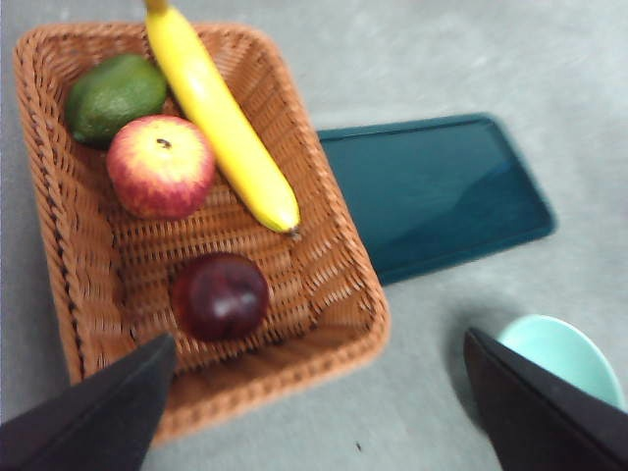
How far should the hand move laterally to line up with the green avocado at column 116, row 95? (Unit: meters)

left: 0.144 m

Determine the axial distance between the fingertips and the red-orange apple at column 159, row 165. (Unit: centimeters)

17.9 cm

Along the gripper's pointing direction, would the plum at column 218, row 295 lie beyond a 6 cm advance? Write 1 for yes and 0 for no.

1

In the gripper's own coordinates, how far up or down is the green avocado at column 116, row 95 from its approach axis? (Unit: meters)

up: 0.053 m

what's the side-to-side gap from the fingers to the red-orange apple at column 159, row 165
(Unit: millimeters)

left: 105 mm

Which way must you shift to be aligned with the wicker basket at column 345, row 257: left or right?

right

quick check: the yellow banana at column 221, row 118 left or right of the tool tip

left

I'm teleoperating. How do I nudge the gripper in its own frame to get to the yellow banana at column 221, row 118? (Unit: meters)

left: 0.078 m, then up: 0.036 m, then forward: 0.247 m

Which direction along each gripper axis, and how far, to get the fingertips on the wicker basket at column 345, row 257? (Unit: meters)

right: 0.017 m, then down: 0.059 m, then forward: 0.197 m

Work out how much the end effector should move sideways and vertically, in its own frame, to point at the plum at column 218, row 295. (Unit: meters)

left: 0.064 m, then down: 0.059 m

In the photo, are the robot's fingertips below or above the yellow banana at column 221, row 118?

below

